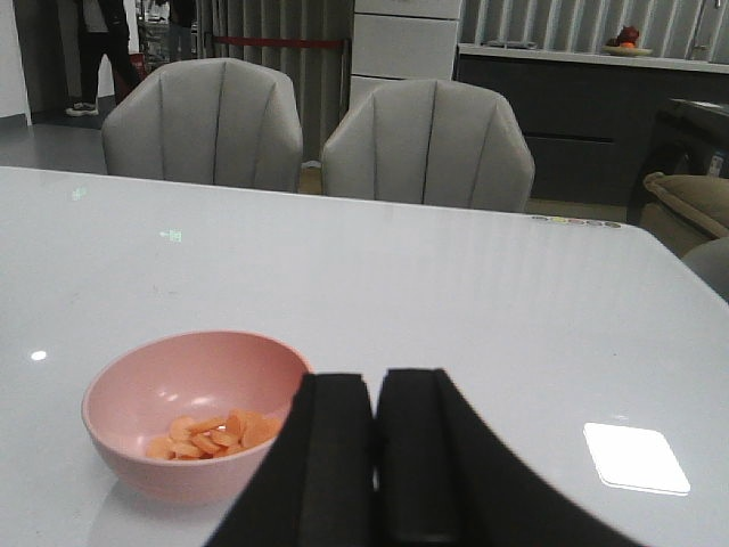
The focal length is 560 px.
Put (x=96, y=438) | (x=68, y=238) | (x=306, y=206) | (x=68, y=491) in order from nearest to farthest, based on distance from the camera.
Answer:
(x=96, y=438)
(x=68, y=491)
(x=68, y=238)
(x=306, y=206)

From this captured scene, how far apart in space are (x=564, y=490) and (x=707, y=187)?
140.7 cm

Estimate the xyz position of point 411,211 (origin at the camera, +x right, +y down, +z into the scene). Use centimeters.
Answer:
(8.1, -7.8, 89.7)

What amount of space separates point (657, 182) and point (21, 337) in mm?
1620

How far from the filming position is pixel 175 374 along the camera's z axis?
0.396m

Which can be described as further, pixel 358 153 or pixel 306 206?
pixel 358 153

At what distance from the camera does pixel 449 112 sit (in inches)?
52.83

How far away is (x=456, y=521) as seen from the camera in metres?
0.078

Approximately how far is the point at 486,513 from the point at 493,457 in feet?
0.044

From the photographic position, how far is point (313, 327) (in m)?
0.539

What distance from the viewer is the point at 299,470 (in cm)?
8.2

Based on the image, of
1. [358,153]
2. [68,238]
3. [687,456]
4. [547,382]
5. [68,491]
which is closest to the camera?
[68,491]

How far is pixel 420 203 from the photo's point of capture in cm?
138.1

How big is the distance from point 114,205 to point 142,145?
0.598 meters

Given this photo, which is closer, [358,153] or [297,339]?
[297,339]

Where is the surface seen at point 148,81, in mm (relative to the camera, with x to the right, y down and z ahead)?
(-517, -435, 1376)

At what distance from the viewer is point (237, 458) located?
0.962 feet

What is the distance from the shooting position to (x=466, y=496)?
0.078 meters

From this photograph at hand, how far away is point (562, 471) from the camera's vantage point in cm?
38.5

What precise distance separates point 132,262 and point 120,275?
0.036 meters

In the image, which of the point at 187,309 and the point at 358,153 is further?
the point at 358,153

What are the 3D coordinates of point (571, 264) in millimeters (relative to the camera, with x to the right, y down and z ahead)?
(274, 6, 735)

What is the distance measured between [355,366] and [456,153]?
946 mm
